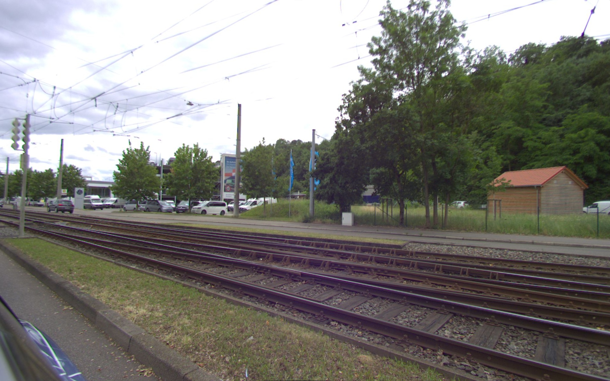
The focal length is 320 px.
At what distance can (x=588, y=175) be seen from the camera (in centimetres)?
4080

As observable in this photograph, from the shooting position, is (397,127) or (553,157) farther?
(553,157)

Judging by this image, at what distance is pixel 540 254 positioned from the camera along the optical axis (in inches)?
381

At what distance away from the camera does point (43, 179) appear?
64.5m

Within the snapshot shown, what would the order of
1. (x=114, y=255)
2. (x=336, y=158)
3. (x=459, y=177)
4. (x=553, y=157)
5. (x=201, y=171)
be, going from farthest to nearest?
(x=553, y=157) > (x=201, y=171) > (x=336, y=158) > (x=459, y=177) > (x=114, y=255)

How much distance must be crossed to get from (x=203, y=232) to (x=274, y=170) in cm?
1618

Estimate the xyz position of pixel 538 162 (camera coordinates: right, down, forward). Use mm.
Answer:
(34201, -3751, 45420)

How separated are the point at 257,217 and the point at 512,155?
1681 inches

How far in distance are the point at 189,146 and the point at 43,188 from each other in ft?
159

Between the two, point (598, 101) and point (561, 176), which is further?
point (598, 101)

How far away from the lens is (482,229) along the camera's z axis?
19.5 metres

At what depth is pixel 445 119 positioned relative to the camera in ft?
60.1

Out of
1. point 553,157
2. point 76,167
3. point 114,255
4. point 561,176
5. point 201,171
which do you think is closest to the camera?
point 114,255

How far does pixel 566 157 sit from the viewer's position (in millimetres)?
41671

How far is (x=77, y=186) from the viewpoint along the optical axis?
58.0 metres

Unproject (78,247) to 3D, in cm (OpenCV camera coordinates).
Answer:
(-751, 191, 1074)

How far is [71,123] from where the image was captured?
60.4 ft

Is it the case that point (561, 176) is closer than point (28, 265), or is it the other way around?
point (28, 265)

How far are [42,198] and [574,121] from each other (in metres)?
96.2

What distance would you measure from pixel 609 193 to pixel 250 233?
48.8 metres

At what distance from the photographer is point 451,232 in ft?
64.4

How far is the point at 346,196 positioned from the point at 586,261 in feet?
56.0

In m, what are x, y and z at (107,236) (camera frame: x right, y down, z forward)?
(-8.16, 1.94, 13.39)
